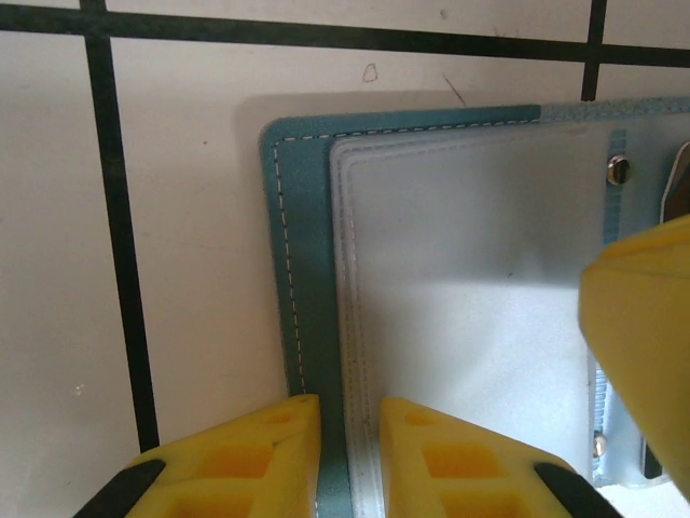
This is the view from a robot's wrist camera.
Find the card holder and give the pixel.
<453, 291>

